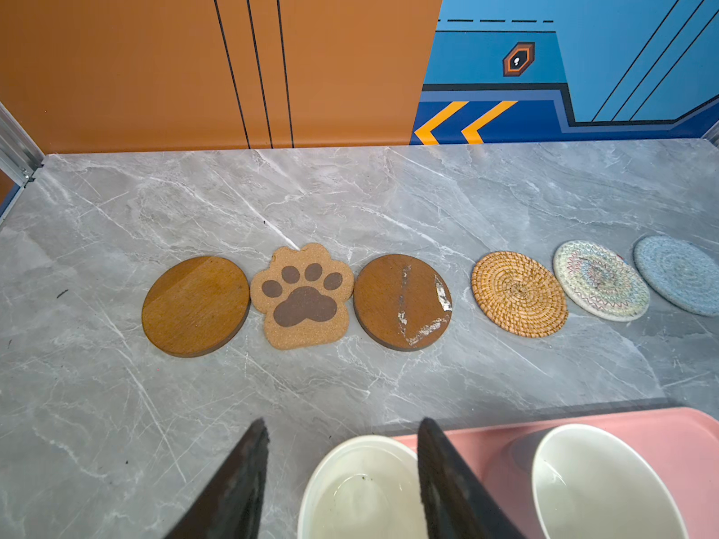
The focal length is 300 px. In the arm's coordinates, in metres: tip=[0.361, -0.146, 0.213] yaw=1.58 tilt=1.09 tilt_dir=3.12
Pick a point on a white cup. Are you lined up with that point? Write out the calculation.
White cup: at (357, 494)
Going straight down, the gripper lands at: (329, 466)
Offset right in the picture ≈ 0.025 m
Offset up in the picture ≈ -0.011 m
Picture right, in the arm's axes = (cos(yaw), sin(yaw)) = (cos(1.58), sin(1.58)) = (-0.009, 1.000)
Picture up, in the arm's axes = (-sin(yaw), cos(yaw)) = (-1.000, -0.009)
Move = offset right × picture right + offset up × picture up = 0.025 × (-0.009, 1.000) + (-0.011) × (-1.000, -0.009) = (0.011, 0.025) m
Goal = tip + move = (0.361, -0.146) + (0.011, 0.025) = (0.372, -0.121) m
Distance to move = √(0.011² + 0.025²) = 0.027 m
Lined up (within 0.02 m)? 0.027 ≥ 0.02, so no
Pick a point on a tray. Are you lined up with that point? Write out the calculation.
Tray: at (693, 448)
Going straight down, the gripper lands at: (329, 466)
Offset right in the picture ≈ 0.333 m
Offset up in the picture ≈ 0.018 m
Picture right, in the arm's axes = (cos(yaw), sin(yaw)) = (cos(1.58), sin(1.58)) = (-0.009, 1.000)
Picture up, in the arm's axes = (-sin(yaw), cos(yaw)) = (-1.000, -0.009)
Move = offset right × picture right + offset up × picture up = 0.333 × (-0.009, 1.000) + 0.018 × (-1.000, -0.009) = (-0.021, 0.333) m
Goal = tip + move = (0.361, -0.146) + (-0.021, 0.333) = (0.340, 0.187) m
Distance to move = √((-0.021)² + 0.333²) = 0.334 m
Lined up (within 0.02 m)? 0.334 ≥ 0.02, so no
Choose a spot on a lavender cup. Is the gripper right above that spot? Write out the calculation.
Lavender cup: at (600, 485)
Going straight down, the gripper lands at: (329, 466)
Offset right in the picture ≈ 0.197 m
Offset up in the picture ≈ -0.009 m
Picture right, in the arm's axes = (cos(yaw), sin(yaw)) = (cos(1.58), sin(1.58)) = (-0.009, 1.000)
Picture up, in the arm's axes = (-sin(yaw), cos(yaw)) = (-1.000, -0.009)
Move = offset right × picture right + offset up × picture up = 0.197 × (-0.009, 1.000) + (-0.009) × (-1.000, -0.009) = (0.007, 0.197) m
Goal = tip + move = (0.361, -0.146) + (0.007, 0.197) = (0.368, 0.051) m
Distance to move = √(0.007² + 0.197²) = 0.197 m
Lined up (within 0.02 m)? 0.197 ≥ 0.02, so no
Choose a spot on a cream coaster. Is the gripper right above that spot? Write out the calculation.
Cream coaster: at (601, 280)
Going straight down, the gripper lands at: (329, 466)
Offset right in the picture ≈ 0.327 m
Offset up in the picture ≈ 0.182 m
Picture right, in the arm's axes = (cos(yaw), sin(yaw)) = (cos(1.58), sin(1.58)) = (-0.009, 1.000)
Picture up, in the arm's axes = (-sin(yaw), cos(yaw)) = (-1.000, -0.009)
Move = offset right × picture right + offset up × picture up = 0.327 × (-0.009, 1.000) + 0.182 × (-1.000, -0.009) = (-0.185, 0.325) m
Goal = tip + move = (0.361, -0.146) + (-0.185, 0.325) = (0.176, 0.179) m
Distance to move = √((-0.185)² + 0.325²) = 0.374 m
Lined up (within 0.02 m)? 0.374 ≥ 0.02, so no
